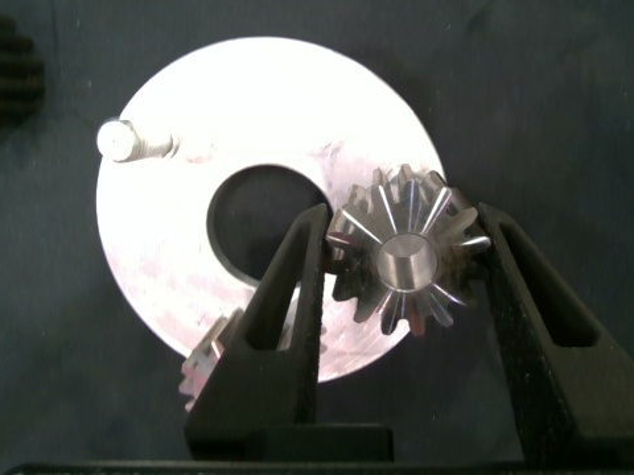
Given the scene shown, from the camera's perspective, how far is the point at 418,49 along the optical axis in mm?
151

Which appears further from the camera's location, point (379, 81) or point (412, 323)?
point (379, 81)

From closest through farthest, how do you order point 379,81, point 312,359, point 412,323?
point 312,359 → point 412,323 → point 379,81

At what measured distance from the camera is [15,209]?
7.47 inches

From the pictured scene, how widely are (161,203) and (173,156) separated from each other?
0.019 m

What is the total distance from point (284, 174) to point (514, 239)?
0.095m

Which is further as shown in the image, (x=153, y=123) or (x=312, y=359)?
(x=153, y=123)

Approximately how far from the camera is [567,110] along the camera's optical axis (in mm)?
148

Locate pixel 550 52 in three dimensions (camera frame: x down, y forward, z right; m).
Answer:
(-0.066, 0.144, 0.083)

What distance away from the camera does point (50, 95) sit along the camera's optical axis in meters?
0.175

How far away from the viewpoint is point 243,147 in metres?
0.164

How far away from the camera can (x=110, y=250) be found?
0.179 meters

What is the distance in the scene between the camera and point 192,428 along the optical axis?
2.63 inches

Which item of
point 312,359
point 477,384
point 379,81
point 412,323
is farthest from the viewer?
point 477,384

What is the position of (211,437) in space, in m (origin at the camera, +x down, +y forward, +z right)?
(0.030, 0.065, -0.015)

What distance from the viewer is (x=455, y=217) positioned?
0.104 meters

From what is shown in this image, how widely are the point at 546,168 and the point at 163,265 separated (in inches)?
6.08

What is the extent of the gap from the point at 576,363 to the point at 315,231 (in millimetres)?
62

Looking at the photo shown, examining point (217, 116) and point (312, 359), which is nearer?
point (312, 359)

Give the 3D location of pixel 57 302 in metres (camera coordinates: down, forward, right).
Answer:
(0.029, 0.199, -0.113)

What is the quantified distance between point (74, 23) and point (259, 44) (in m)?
0.072

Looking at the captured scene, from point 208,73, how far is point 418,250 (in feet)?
0.339

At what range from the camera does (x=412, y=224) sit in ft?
0.343
